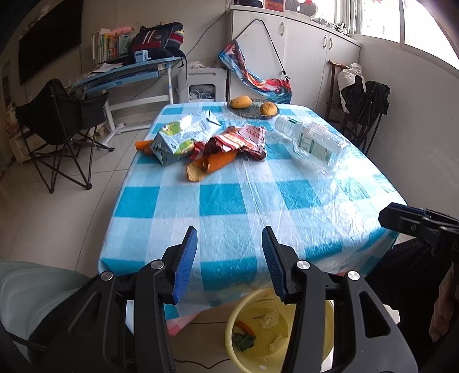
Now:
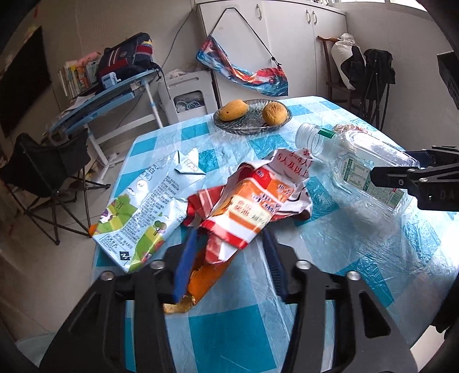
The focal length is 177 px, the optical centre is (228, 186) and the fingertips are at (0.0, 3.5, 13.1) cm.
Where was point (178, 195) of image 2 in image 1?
[204, 131]
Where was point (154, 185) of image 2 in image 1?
[194, 122]
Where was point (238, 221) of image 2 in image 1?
[229, 139]
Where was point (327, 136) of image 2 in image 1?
[293, 123]
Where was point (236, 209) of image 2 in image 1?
[228, 136]
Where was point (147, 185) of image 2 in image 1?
[191, 120]
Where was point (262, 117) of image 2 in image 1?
[259, 110]
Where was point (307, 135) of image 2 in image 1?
[281, 121]
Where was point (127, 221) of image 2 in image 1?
[176, 133]
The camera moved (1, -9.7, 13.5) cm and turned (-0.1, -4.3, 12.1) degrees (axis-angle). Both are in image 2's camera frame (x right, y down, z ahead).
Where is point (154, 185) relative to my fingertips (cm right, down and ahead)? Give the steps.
Same point in image 1: (194, 122)
Lens distortion: too large to triangulate
Depth by eye ≈ 15.6 cm
Right of the camera ≈ -7.0 cm
Down from the camera ≈ -0.1 cm
Offset = (right, down, depth) − fingertips = (-7.0, -0.1, 15.6) − (0.0, 3.5, 13.1) = (-7.0, -3.6, 2.5) cm
If I closed now, would that point be between the fingertips? no
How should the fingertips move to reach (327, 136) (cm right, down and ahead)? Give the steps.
Same point in image 1: (293, 123)
Lens distortion: too large to triangulate
Depth by eye ≈ 17.0 cm
Right of the camera ≈ 11.1 cm
Down from the camera ≈ -5.6 cm
Offset = (right, down, depth) − fingertips = (11.1, -5.6, 17.0) − (0.0, 3.5, 13.1) = (11.1, -9.1, 3.9) cm
If I closed now, would that point be between the fingertips? no
